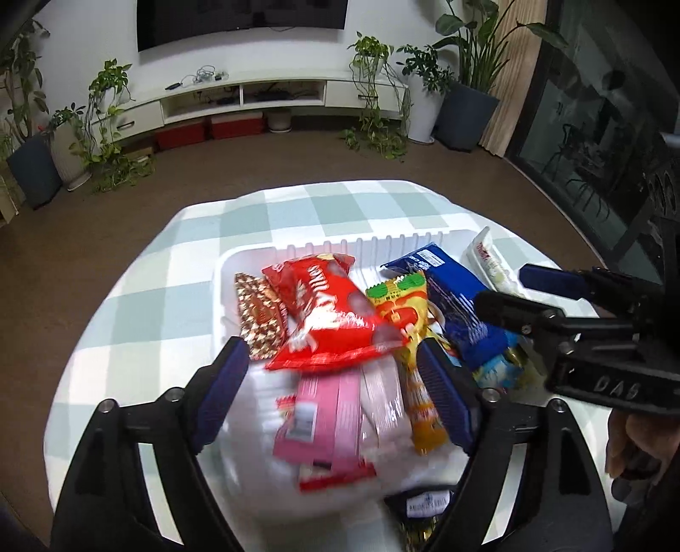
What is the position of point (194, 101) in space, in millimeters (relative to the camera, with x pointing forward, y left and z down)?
(1233, 867, -1077)

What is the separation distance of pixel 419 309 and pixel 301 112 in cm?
185.5

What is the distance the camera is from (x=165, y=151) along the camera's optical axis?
1.303 metres

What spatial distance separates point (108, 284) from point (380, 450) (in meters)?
1.023

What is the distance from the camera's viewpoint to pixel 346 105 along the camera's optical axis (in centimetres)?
133.9

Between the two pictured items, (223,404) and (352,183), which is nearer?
(223,404)

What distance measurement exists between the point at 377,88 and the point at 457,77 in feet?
2.360

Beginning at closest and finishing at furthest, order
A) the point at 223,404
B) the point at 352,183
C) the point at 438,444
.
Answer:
the point at 223,404 → the point at 438,444 → the point at 352,183

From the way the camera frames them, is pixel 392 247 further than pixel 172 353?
Yes

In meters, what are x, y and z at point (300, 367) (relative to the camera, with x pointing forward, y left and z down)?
(0.124, 0.016, 0.048)

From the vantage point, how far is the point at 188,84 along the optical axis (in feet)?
3.524

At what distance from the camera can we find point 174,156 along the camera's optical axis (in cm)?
126.1

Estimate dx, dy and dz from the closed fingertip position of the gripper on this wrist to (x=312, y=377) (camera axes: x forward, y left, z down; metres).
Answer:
(0.010, 0.011, 0.025)

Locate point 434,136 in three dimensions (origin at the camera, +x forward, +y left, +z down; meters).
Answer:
(1.763, -0.807, -1.065)

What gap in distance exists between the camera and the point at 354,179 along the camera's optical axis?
1212 mm

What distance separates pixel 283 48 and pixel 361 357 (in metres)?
1.832

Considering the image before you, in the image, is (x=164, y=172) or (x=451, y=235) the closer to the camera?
(x=451, y=235)

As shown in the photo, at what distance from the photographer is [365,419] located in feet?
0.474

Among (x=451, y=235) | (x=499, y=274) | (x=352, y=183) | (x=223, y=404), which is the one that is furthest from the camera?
(x=352, y=183)

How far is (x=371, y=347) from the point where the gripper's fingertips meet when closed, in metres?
0.021

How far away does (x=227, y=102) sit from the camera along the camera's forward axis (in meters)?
1.263

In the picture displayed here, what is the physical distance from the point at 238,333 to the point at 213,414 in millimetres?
101

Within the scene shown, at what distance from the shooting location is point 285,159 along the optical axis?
127.6 centimetres

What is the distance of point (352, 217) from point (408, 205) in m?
0.083

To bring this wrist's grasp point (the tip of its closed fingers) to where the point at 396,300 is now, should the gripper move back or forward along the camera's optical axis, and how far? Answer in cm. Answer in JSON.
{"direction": "forward", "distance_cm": 3.6}

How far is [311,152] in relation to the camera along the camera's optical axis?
1.352 metres

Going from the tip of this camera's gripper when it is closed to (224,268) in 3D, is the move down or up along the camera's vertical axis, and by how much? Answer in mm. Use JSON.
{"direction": "up", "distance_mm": 37}
